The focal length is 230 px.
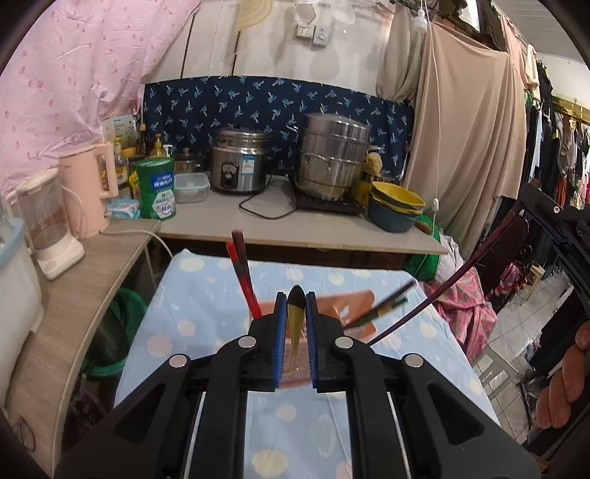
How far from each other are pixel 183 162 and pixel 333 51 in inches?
38.85

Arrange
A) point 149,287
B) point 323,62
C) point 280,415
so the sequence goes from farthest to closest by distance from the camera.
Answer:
point 323,62 > point 149,287 > point 280,415

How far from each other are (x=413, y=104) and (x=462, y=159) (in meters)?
0.43

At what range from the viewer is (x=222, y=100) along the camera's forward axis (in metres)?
0.91

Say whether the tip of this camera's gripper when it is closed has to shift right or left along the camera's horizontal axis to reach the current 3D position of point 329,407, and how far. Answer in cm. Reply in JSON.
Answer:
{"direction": "right", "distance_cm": 5.3}

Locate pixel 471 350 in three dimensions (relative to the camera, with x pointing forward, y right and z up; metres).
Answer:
(0.693, 0.784, -0.497)

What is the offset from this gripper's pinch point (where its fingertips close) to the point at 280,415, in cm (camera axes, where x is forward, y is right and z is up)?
(12.8, -2.2, -22.6)

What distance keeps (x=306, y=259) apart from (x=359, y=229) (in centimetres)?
22.7

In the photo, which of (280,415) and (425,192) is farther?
(425,192)

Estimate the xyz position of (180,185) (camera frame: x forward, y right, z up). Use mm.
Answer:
(733, -421, 195)

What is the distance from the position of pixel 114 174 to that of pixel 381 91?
1328 mm

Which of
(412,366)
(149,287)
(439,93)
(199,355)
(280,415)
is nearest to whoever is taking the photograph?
(412,366)

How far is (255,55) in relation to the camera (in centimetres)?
88.2

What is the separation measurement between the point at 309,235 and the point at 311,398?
19.25 inches

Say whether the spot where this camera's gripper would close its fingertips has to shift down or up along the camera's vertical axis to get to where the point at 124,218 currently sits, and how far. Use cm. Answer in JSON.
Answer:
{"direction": "up", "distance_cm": 9.9}

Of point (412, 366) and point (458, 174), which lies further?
point (458, 174)

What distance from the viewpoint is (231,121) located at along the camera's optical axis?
0.97 meters

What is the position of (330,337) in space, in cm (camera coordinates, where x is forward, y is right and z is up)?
(8.8, 1.4, -4.1)

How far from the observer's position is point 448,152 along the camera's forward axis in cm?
98.7

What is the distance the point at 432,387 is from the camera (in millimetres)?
52

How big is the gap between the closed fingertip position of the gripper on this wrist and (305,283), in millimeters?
411

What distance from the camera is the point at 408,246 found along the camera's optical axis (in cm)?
76.4

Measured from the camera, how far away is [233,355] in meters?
0.07

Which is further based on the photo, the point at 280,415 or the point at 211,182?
the point at 211,182

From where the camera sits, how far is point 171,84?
80.7 centimetres

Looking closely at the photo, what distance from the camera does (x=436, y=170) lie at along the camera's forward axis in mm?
1025

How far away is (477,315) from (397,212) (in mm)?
630
